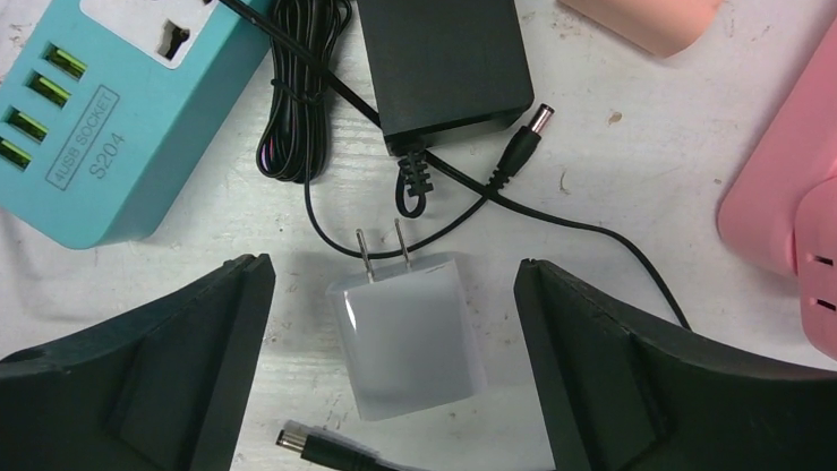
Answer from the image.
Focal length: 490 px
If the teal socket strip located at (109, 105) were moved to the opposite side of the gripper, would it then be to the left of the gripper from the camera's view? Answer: No.
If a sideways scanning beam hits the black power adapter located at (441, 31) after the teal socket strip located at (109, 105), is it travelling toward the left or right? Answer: Right.
